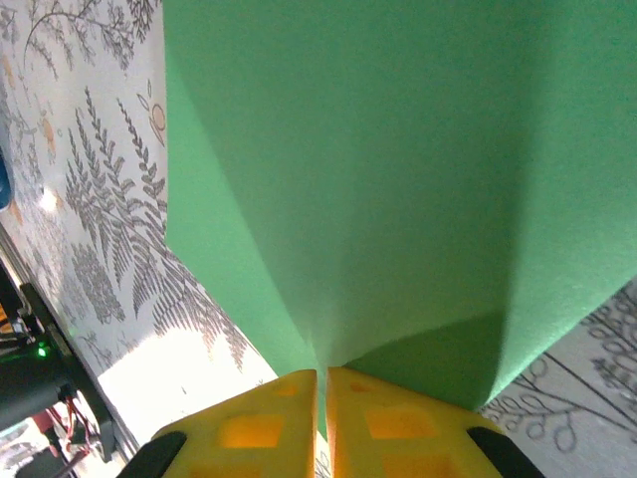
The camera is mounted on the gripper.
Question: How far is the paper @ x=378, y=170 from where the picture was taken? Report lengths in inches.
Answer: About 2.6in

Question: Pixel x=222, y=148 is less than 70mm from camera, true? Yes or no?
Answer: No

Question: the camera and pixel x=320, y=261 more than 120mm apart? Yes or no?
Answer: No

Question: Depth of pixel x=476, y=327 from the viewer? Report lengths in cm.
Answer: About 6.1cm

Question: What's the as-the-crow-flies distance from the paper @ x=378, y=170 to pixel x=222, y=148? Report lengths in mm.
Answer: About 46mm

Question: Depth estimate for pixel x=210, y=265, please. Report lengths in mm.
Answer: About 116mm

